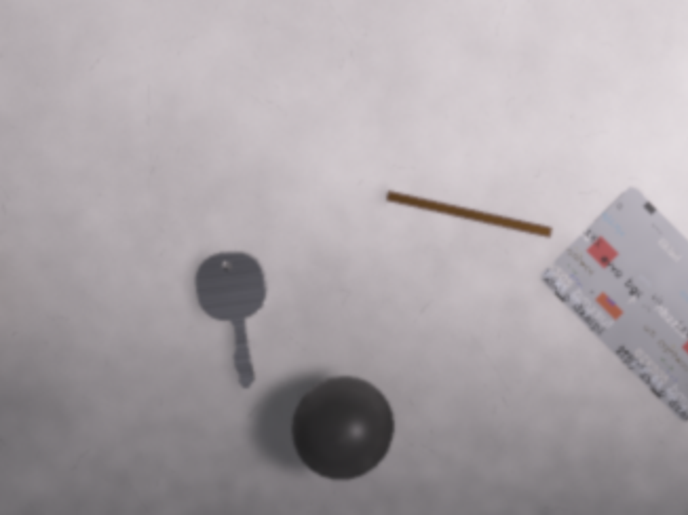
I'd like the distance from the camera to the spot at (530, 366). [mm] 407 mm
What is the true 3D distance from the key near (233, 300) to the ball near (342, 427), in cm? 7.3 cm
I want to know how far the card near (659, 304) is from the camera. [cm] 39.6 cm
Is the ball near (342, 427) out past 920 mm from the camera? no
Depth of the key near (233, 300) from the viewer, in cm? 41.7 cm
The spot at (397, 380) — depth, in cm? 41.6 cm
